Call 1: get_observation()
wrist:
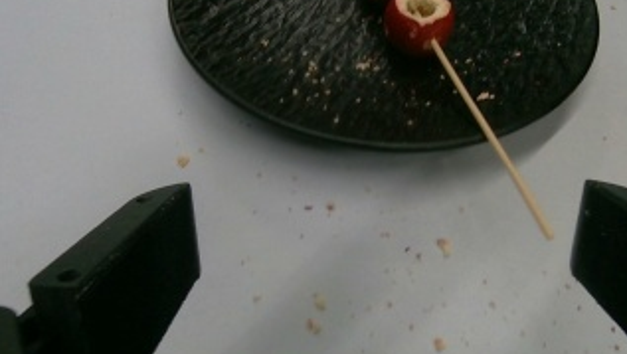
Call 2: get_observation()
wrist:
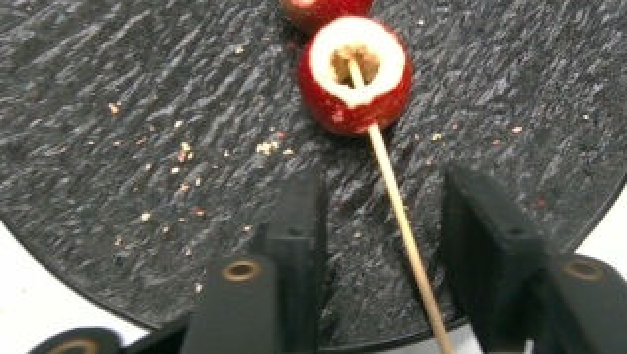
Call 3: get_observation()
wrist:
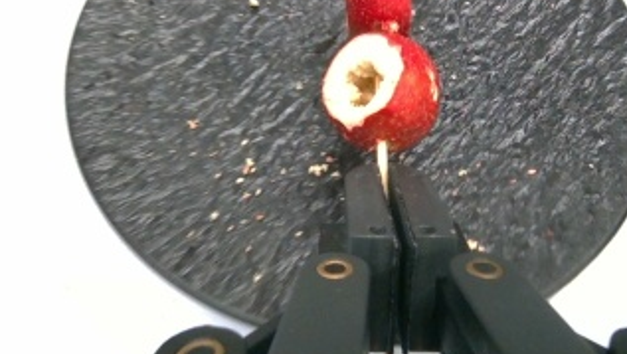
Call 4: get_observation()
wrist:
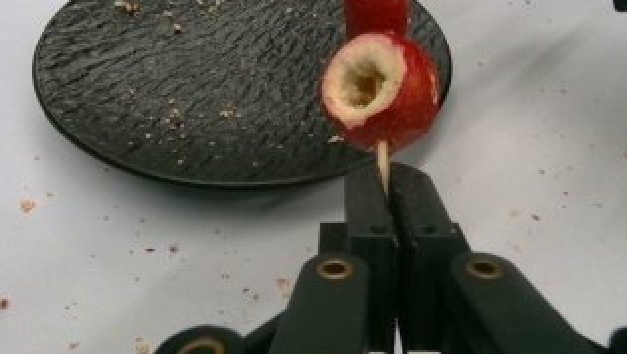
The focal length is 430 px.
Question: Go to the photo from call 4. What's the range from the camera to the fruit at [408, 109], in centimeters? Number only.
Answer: 8.9

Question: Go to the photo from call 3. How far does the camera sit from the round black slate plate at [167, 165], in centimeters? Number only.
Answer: 14.2

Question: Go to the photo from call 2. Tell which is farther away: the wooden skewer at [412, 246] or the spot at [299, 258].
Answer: wooden skewer at [412, 246]

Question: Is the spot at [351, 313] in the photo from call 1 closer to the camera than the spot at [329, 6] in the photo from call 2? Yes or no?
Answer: no

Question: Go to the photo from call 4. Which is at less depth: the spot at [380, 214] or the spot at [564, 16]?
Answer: spot at [380, 214]

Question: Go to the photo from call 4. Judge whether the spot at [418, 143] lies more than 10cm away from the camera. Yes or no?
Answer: yes

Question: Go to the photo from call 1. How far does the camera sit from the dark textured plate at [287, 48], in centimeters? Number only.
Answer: 20.1

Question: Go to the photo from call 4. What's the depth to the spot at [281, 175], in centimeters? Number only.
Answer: 16.9

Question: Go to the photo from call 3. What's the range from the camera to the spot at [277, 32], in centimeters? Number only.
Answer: 17.2

